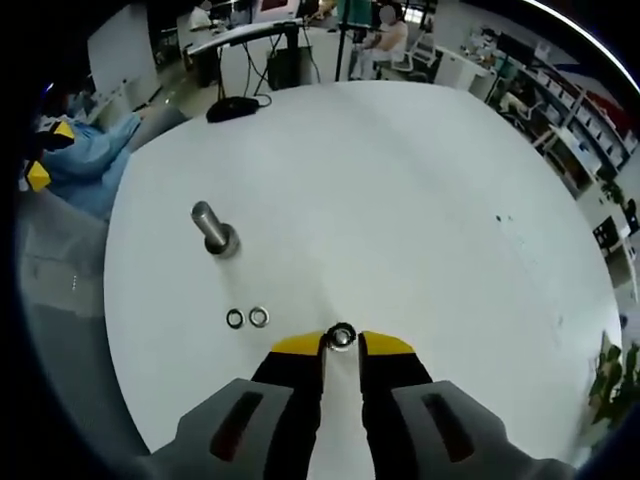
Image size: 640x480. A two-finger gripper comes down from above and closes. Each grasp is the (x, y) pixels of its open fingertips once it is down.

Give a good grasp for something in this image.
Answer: [[202, 247], [224, 212]]

